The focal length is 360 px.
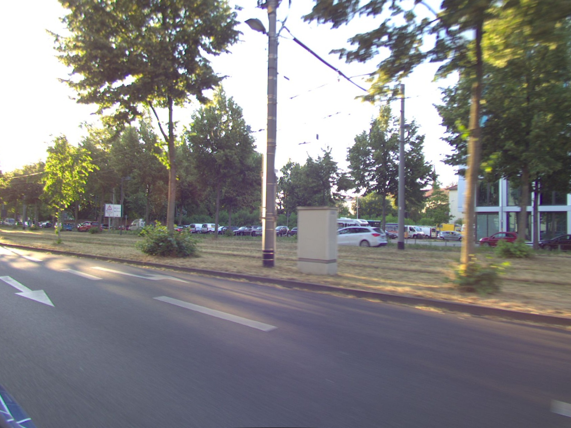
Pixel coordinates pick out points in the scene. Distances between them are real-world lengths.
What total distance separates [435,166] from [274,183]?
970 inches

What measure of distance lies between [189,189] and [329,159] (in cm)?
2838

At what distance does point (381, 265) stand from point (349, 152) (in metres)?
19.4

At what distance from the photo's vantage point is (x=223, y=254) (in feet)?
53.8

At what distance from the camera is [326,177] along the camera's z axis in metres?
20.4

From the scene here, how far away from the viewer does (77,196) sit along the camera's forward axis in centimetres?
2014

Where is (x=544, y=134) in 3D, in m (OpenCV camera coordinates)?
(9.88, -2.97, 13.82)

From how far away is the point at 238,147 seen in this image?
26.3m

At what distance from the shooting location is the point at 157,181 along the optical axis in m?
32.2

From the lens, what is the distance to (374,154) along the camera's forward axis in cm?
2756

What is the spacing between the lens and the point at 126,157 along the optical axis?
30685 mm

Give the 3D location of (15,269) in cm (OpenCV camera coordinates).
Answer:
(-862, 171, 1118)

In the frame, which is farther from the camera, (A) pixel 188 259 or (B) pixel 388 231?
(B) pixel 388 231

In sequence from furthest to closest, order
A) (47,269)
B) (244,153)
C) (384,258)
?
1. (244,153)
2. (384,258)
3. (47,269)

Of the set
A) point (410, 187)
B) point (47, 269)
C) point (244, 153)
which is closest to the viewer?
point (47, 269)

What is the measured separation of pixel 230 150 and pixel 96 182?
22.7 m

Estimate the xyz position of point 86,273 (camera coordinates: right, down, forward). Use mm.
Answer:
(-5785, 1664, 10230)

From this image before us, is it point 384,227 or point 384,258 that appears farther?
point 384,227

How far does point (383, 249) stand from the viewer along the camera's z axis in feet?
66.0

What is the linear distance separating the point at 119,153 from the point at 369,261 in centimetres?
2582

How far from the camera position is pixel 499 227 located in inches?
1439

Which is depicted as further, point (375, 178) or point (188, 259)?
point (375, 178)

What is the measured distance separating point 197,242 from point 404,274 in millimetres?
7092
